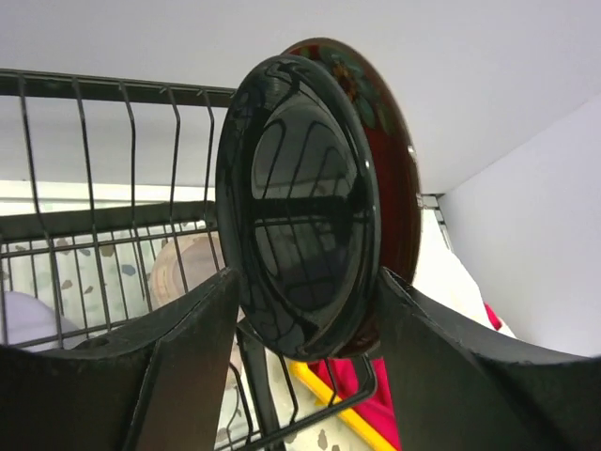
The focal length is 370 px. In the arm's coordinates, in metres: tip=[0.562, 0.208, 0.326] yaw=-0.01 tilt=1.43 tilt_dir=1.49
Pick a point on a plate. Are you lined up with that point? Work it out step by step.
Plate: pixel (297, 187)
Where the gripper would land if lowered vertically: (262, 315)
Error right in the image ≈ -0.003 m
Error up in the image ≈ 0.044 m
Image right, in the arm's axes = (cos(yaw), sin(yaw)) = (cos(-0.01), sin(-0.01)) = (1.000, -0.010)
Image up, in the arm's axes = (-sin(yaw), cos(yaw)) = (0.010, 1.000)
Move = error right * image right + error up * image up = -0.003 * (1.000, -0.010) + 0.044 * (0.010, 1.000) = (-0.003, 0.044) m
New position = tip + move = (0.562, 0.208) + (-0.003, 0.044) = (0.559, 0.252) m
Length of the move = sqrt((-0.003)^2 + 0.044^2) = 0.044 m
Lined up (within 0.02 m)? 0.044 >= 0.02, so no
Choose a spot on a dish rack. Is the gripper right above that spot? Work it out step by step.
Dish rack: pixel (161, 221)
Where the gripper would land if lowered vertically: (262, 315)
Error right in the image ≈ -0.063 m
Error up in the image ≈ 0.155 m
Image right, in the arm's axes = (cos(yaw), sin(yaw)) = (cos(-0.01), sin(-0.01)) = (1.000, -0.010)
Image up, in the arm's axes = (-sin(yaw), cos(yaw)) = (0.010, 1.000)
Move = error right * image right + error up * image up = -0.063 * (1.000, -0.010) + 0.155 * (0.010, 1.000) = (-0.061, 0.156) m
New position = tip + move = (0.562, 0.208) + (-0.061, 0.156) = (0.501, 0.364) m
Length of the move = sqrt((-0.061)^2 + 0.156^2) = 0.168 m
Lined up (within 0.02 m)? 0.168 >= 0.02, so no
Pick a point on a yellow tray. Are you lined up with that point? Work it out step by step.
Yellow tray: pixel (301, 370)
Where the gripper would land if lowered vertically: (262, 315)
Error right in the image ≈ 0.102 m
Error up in the image ≈ 0.010 m (as if seen from straight overhead; perspective puts the point's pixel below the landing spot)
Image right, in the arm's axes = (cos(yaw), sin(yaw)) = (cos(-0.01), sin(-0.01)) = (1.000, -0.010)
Image up, in the arm's axes = (-sin(yaw), cos(yaw)) = (0.010, 1.000)
Move = error right * image right + error up * image up = 0.102 * (1.000, -0.010) + 0.010 * (0.010, 1.000) = (0.102, 0.009) m
New position = tip + move = (0.562, 0.208) + (0.102, 0.009) = (0.664, 0.217) m
Length of the move = sqrt(0.102^2 + 0.009^2) = 0.102 m
Lined up (within 0.02 m)? 0.102 >= 0.02, so no
